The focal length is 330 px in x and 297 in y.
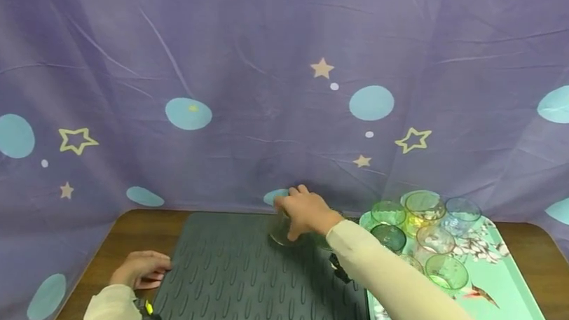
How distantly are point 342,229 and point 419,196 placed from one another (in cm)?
33.5

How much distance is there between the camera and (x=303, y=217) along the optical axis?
1.834ft

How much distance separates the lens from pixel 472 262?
0.68 m

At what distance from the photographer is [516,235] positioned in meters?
0.74

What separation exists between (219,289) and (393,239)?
0.36 meters

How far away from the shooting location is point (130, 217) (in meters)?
0.81

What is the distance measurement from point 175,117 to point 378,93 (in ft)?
1.09

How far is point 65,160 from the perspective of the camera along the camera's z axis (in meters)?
0.61

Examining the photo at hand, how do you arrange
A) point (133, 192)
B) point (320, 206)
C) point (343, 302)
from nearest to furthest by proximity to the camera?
point (320, 206), point (343, 302), point (133, 192)

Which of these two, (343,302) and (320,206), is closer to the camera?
(320,206)

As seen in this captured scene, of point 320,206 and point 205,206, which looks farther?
point 205,206

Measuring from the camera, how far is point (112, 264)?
0.72 m

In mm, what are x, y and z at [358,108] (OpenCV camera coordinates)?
(124, -95, 553)

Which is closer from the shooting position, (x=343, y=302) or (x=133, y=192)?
(x=343, y=302)

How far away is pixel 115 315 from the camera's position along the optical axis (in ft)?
1.50

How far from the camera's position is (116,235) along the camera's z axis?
0.77 meters

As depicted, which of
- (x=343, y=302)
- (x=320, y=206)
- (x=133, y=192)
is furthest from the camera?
(x=133, y=192)

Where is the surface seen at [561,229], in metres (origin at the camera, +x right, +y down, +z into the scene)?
(0.607, 0.169, 0.695)

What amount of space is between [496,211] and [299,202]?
479 millimetres

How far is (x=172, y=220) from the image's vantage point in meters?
0.82

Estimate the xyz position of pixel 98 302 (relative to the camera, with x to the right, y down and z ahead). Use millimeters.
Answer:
(-263, 225, 488)

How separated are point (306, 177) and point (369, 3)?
377mm

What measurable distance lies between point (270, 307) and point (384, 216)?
330 millimetres
